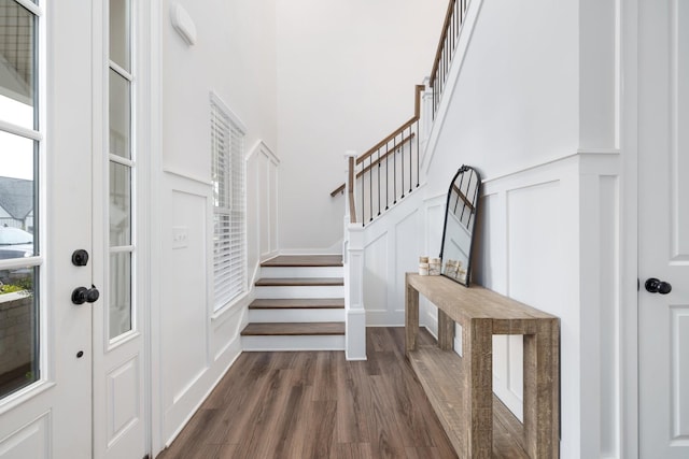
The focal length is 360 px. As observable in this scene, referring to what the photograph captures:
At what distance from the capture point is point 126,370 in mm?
1699

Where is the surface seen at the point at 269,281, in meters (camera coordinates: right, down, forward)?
(-0.84, 0.58, 4.10)

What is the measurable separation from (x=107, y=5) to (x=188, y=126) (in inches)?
33.7

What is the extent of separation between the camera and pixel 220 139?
123 inches

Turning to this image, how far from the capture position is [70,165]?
1.34m

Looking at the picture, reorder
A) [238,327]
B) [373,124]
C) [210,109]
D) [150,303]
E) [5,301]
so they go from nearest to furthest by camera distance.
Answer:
1. [5,301]
2. [150,303]
3. [210,109]
4. [238,327]
5. [373,124]

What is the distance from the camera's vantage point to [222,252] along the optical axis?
311 centimetres

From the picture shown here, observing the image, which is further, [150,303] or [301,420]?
[301,420]

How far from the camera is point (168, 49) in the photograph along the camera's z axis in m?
2.07

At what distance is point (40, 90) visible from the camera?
1220 millimetres

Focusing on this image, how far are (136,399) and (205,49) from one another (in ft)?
7.48

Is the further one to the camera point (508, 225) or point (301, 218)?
point (301, 218)

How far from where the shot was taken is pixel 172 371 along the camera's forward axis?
208cm

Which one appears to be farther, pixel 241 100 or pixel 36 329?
pixel 241 100

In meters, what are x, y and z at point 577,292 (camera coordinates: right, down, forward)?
(0.98, 0.27, 1.52)

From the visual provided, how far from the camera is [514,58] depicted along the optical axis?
6.80ft

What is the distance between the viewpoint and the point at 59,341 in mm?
1290

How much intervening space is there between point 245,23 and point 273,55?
1604 millimetres

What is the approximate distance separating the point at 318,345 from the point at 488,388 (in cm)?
204

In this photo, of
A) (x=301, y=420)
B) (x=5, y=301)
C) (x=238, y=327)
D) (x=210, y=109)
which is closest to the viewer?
(x=5, y=301)

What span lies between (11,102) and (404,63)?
17.3 feet

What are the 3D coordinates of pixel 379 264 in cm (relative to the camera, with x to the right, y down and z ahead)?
(40, 41, 418)

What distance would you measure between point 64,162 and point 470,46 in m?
2.67
